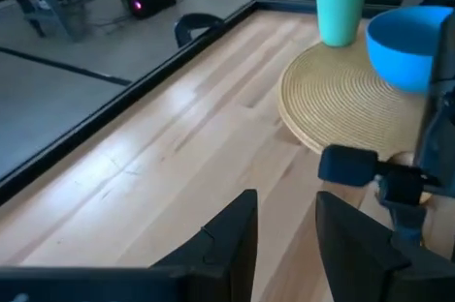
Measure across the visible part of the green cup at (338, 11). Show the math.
Real size ~ 6.8 cm
Edges: (317, 11), (361, 11)
Apparent size = 361 - 317 = 44 px
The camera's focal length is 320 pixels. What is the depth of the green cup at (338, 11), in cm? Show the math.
Distance = focal length * real size / apparent size = 320 * 6.8 / 44 = 49.5 cm
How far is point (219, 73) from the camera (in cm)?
52.7
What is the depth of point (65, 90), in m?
2.473
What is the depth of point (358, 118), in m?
0.396
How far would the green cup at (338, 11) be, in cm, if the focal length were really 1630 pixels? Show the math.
Distance = focal length * real size / apparent size = 1630 * 6.8 / 44 = 251.9 cm
